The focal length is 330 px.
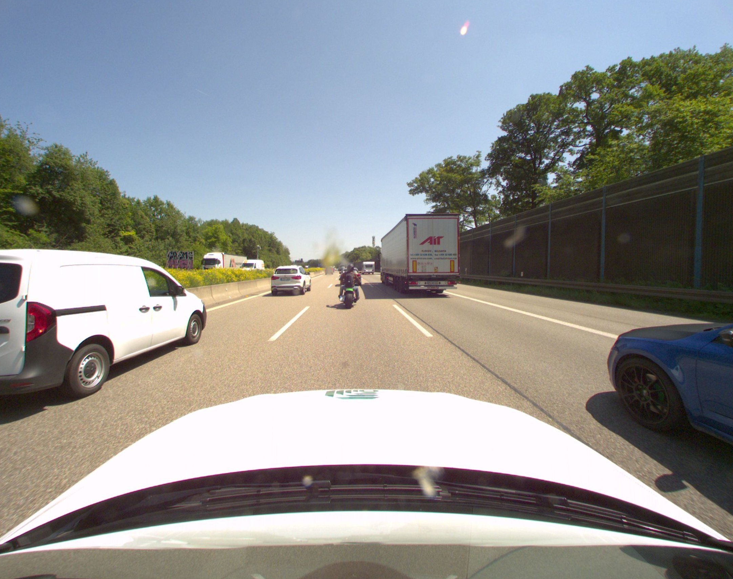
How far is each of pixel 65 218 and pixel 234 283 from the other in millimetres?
36724

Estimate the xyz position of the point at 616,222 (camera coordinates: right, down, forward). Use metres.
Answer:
(10.78, -2.90, 14.74)

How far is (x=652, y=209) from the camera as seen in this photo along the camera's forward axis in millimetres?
13042

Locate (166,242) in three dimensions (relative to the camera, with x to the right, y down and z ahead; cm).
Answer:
(-3954, -909, 6177)

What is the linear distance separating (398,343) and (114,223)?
59.8 meters

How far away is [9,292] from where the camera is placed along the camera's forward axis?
9.92 ft

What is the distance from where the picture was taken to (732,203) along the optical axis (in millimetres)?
10451

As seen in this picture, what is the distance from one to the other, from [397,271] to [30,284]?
16914 mm

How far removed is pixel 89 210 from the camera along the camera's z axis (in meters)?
38.5

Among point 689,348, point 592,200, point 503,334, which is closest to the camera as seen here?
point 689,348

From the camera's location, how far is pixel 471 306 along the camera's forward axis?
12.5 metres

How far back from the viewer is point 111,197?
157ft

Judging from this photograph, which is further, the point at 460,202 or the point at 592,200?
the point at 460,202

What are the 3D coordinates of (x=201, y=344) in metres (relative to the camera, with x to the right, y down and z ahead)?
(-3.39, 1.10, 6.58)

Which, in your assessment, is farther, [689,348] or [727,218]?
[727,218]

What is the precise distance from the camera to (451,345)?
6.40 meters

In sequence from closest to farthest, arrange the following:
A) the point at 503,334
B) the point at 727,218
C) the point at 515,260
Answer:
the point at 503,334 → the point at 727,218 → the point at 515,260

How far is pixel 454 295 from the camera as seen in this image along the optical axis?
1706 cm

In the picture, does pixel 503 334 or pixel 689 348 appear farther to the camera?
pixel 503 334

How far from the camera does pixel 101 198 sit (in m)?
48.5

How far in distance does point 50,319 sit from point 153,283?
208 cm

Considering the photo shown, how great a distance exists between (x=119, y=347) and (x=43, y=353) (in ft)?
3.28

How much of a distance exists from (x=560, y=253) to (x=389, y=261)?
10.4 m
